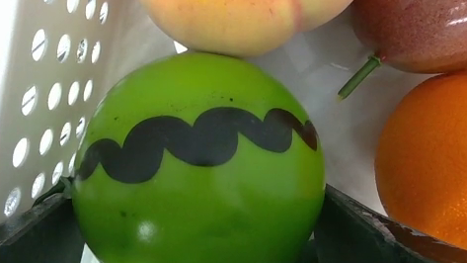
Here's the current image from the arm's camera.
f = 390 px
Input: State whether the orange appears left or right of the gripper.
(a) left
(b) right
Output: b
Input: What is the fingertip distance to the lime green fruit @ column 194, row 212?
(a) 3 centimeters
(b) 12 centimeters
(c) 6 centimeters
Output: c
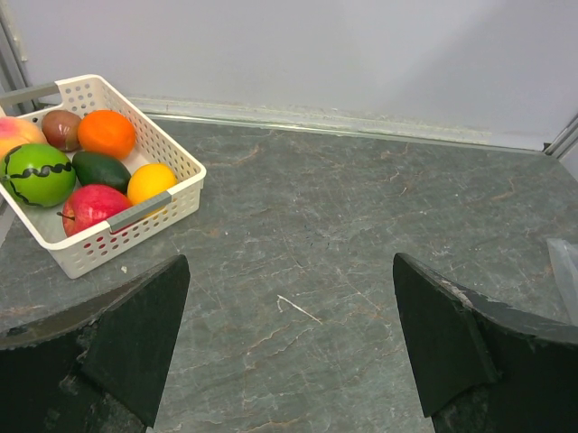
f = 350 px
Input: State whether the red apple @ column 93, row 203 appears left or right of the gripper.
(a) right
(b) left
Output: b
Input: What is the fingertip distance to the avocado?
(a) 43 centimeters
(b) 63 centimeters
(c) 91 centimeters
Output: a
